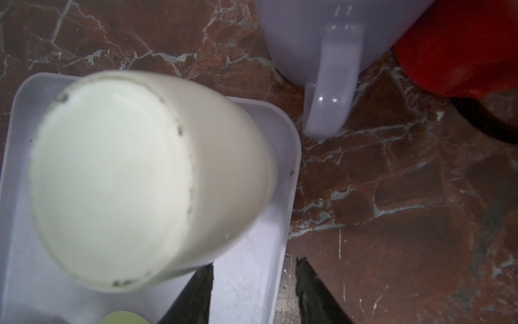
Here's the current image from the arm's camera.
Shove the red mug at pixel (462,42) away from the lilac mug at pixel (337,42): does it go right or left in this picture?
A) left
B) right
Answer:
B
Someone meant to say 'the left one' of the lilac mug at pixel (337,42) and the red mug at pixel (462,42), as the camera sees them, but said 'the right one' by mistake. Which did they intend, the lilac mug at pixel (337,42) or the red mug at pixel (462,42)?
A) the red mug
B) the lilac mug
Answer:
B
